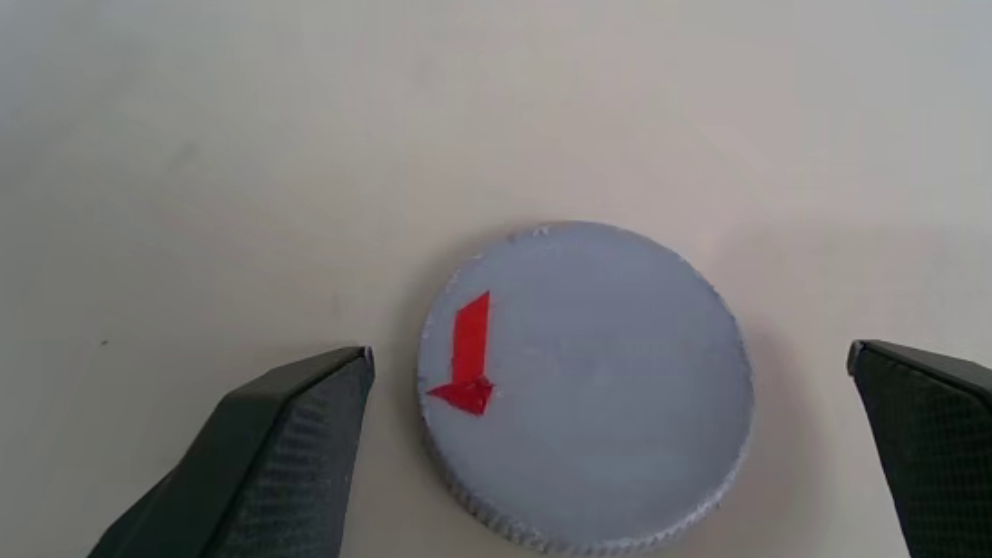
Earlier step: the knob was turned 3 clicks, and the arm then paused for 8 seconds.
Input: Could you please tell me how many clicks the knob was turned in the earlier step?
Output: 3 clicks
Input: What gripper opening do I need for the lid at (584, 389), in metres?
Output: 0.045
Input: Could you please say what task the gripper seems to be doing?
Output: Grasping a round grey lid
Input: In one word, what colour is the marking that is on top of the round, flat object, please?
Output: Red
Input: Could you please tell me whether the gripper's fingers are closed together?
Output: No, the gripper's fingers are apart.
